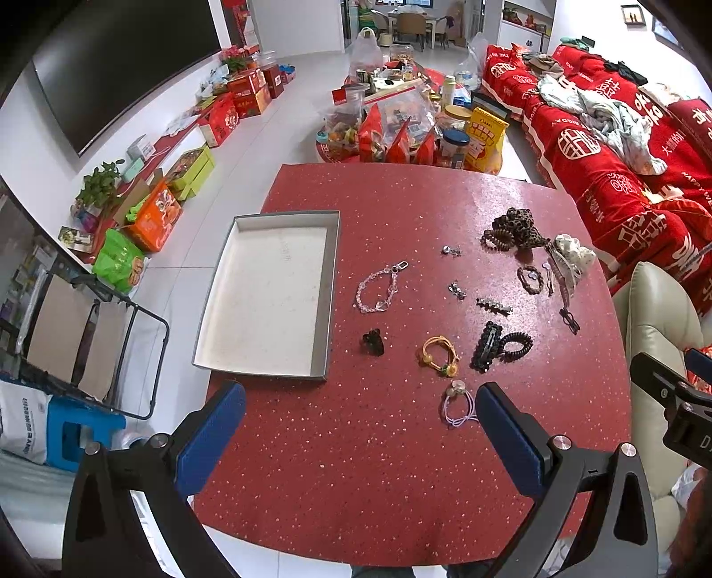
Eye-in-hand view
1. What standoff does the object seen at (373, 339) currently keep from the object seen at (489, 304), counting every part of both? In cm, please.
16.6cm.
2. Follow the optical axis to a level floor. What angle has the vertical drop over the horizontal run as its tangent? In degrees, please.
60 deg.
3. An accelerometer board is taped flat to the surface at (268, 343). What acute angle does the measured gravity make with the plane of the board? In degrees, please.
89 deg.
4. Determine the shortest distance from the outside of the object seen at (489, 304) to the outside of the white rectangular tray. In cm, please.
23.0cm.
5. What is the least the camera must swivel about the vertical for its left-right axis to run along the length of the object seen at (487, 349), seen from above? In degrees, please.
60 deg.
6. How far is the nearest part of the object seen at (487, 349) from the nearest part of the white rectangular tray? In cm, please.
20.7cm.
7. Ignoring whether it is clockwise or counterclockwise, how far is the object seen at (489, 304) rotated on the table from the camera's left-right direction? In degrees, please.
26 deg.
